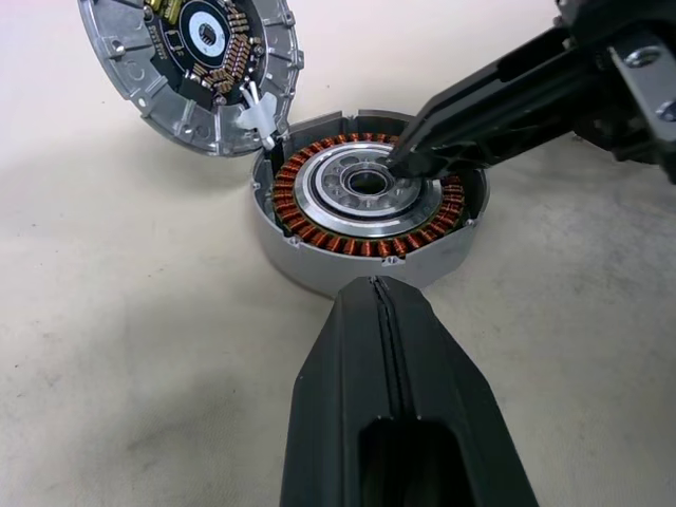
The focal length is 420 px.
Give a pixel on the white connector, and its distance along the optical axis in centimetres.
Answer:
(258, 115), 16.1 cm
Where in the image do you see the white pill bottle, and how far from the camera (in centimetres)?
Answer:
I don't see a white pill bottle.
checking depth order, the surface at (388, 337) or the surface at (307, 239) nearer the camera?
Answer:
The surface at (388, 337).
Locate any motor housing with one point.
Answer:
(316, 264)
